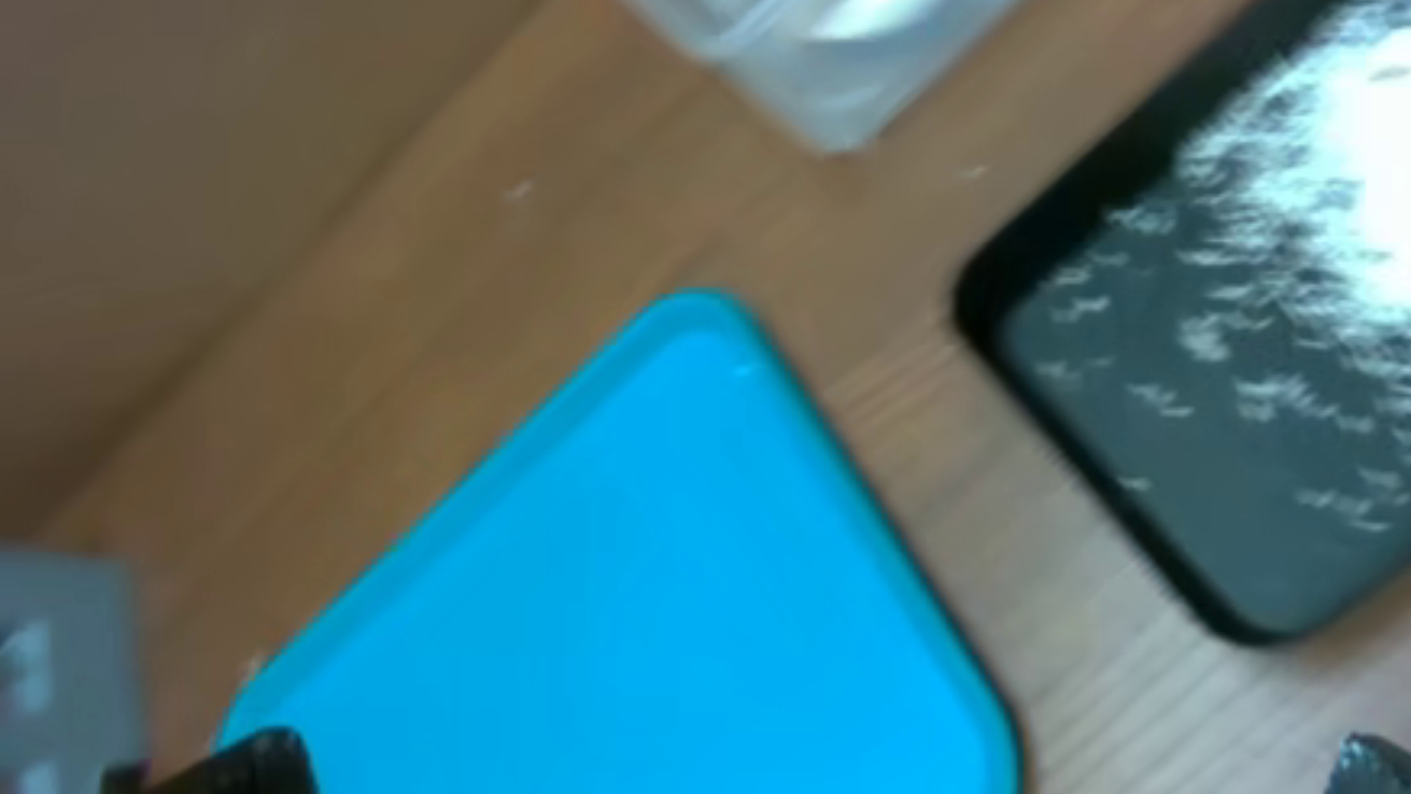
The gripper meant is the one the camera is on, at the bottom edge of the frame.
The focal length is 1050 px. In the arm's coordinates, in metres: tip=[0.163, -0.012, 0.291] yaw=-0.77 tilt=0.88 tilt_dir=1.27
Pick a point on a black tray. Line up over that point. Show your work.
Black tray: pixel (1270, 572)
Spot straight below the gripper: (1259, 775)
Gap right in the picture ≈ 0.012 m
Gap up in the picture ≈ 0.068 m
Picture right, in the arm's axes = (cos(yaw), sin(yaw)) = (cos(-0.77), sin(-0.77)) = (0.718, -0.696)
Picture up, in the arm's axes = (-sin(yaw), cos(yaw)) = (0.696, 0.718)
Move = gap right · picture right + gap up · picture up = 0.012 · (0.718, -0.696) + 0.068 · (0.696, 0.718) = (0.056, 0.040) m
New position = tip + move = (0.163, -0.012) + (0.056, 0.040) = (0.219, 0.028) m
Length of the move = √(0.056² + 0.040²) = 0.069 m
Lined up to begin with (within 0.02 m)? 0.069 ≥ 0.02, so no
